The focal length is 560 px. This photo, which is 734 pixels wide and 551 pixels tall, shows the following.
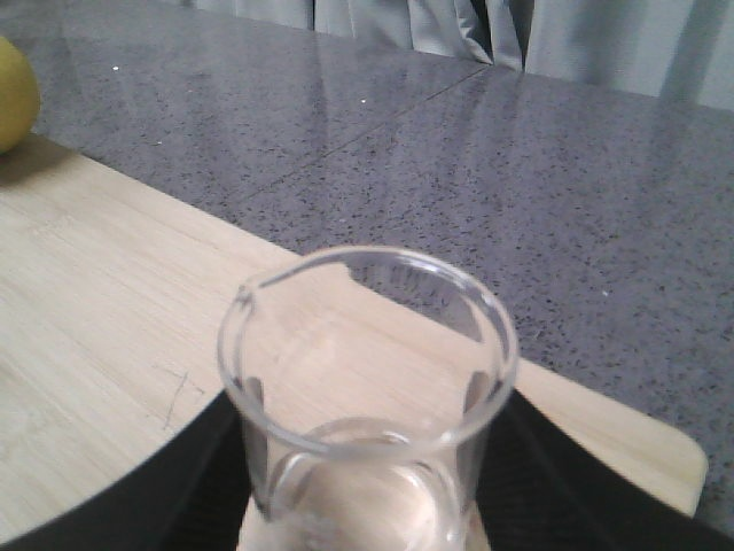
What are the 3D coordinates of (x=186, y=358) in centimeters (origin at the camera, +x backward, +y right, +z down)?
(-17.1, -5.6, 2.9)

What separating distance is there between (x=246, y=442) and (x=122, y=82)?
0.42m

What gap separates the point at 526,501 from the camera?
0.08 m

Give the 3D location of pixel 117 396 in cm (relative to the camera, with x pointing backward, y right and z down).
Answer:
(-16.0, -7.2, 3.7)

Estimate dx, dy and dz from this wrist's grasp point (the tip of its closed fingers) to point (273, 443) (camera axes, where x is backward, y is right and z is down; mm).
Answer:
(15, -18, 1)

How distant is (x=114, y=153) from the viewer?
0.34 m

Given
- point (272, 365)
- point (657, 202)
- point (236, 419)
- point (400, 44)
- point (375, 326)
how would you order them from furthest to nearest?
point (400, 44)
point (657, 202)
point (375, 326)
point (272, 365)
point (236, 419)

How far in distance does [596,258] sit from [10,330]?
22.5 centimetres

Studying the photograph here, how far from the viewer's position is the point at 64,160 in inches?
11.22

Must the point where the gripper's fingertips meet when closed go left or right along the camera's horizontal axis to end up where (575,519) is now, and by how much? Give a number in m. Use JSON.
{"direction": "right", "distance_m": 0.023}

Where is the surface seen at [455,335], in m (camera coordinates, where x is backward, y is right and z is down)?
(-0.182, 0.027, 0.023)

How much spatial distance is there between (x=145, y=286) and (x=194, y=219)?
4.6cm

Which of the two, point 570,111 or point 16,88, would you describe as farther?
point 570,111

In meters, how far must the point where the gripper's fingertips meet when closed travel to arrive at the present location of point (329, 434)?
0.03

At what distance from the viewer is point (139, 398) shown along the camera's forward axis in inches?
6.25

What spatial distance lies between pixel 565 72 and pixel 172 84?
1.020 feet

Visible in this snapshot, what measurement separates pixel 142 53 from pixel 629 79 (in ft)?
1.36

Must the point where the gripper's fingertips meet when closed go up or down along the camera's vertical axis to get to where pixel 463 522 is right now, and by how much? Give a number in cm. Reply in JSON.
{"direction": "down", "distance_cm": 2.6}

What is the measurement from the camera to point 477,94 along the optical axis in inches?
16.63

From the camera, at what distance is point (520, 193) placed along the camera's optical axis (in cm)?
29.6

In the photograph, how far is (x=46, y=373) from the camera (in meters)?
0.17

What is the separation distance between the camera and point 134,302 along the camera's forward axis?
0.19 m

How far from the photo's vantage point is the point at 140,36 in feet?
1.85

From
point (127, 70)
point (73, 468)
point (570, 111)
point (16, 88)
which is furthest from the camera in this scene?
point (127, 70)

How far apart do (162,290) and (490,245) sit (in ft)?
0.46

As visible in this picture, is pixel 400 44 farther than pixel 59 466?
Yes

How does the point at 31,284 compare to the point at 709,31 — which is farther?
the point at 709,31
